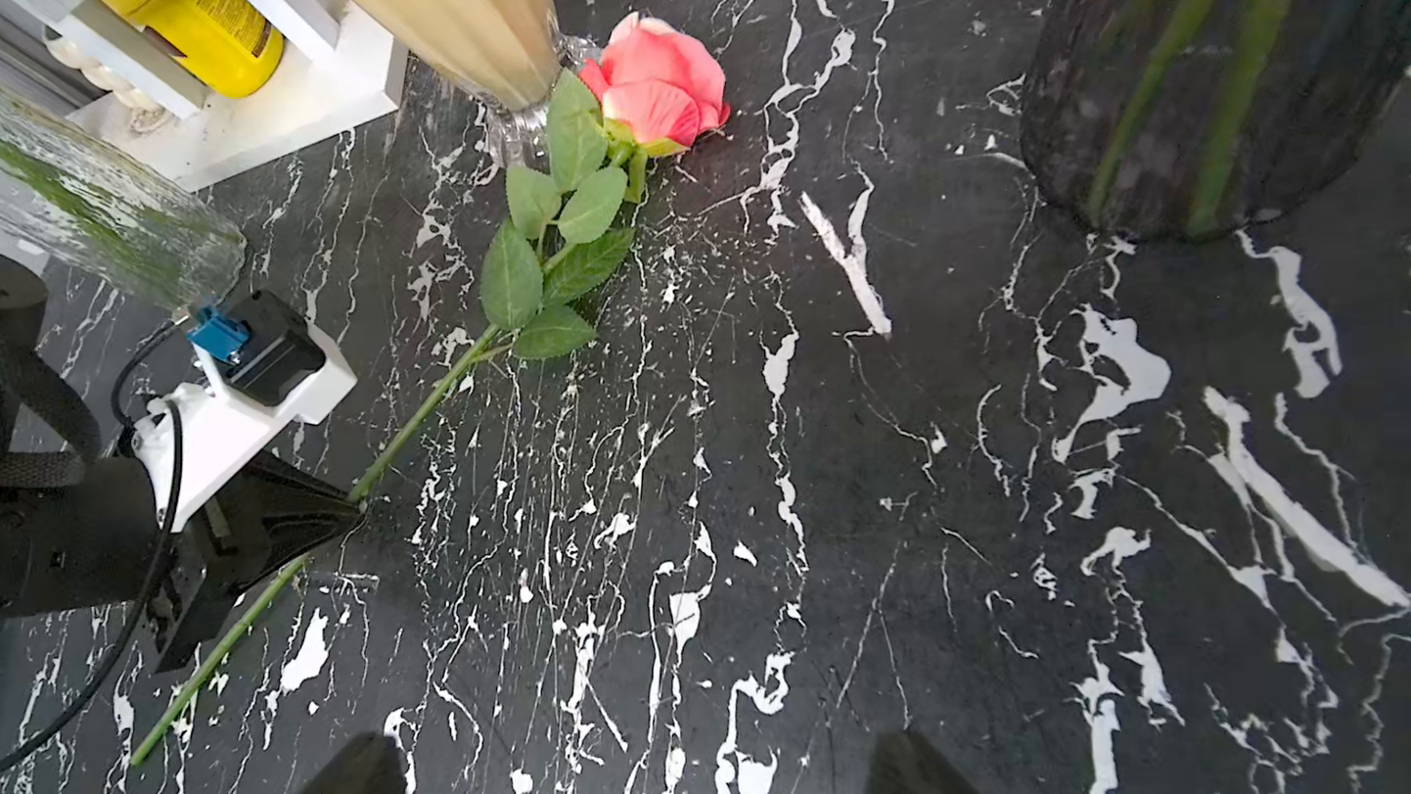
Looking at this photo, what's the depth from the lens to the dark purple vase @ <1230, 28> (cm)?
Around 17.5 centimetres
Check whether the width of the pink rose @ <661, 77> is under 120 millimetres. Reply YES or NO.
YES
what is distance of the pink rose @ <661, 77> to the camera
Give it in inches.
Around 12.8 inches
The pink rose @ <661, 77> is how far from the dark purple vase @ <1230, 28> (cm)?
Around 21.7 centimetres
